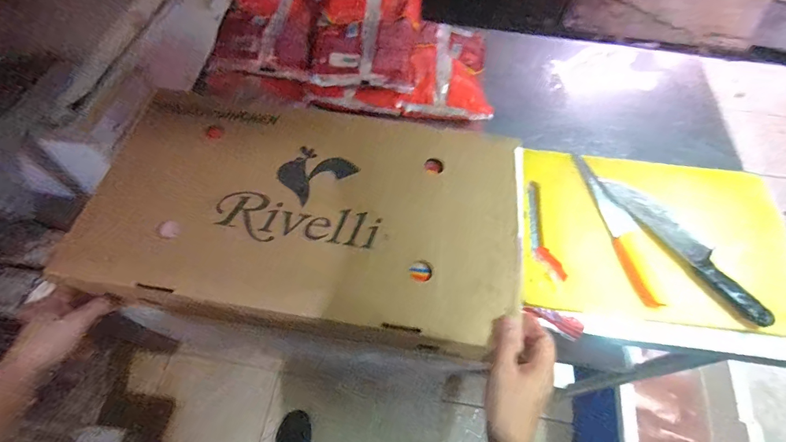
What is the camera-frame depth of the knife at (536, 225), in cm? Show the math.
Edges: (527, 185), (558, 282)
Physical span parallel to the image plane ≈ 16.8 cm
Apparent span = √((558 − 527)² + (282 − 185)²) = 102 px
Focal length ≈ 390 px
Distance = focal length × physical span ÷ apparent span = 390 × 16.8 ÷ 102 = 64.2 cm
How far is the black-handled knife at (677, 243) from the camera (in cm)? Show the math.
Edges: (605, 178), (770, 326)
Physical span parallel to the image plane ≈ 35.9 cm
Apparent span = √((770 − 605)² + (326 − 178)²) = 222 px
Distance = focal length × physical span ÷ apparent span = 390 × 35.9 ÷ 222 = 63.1 cm
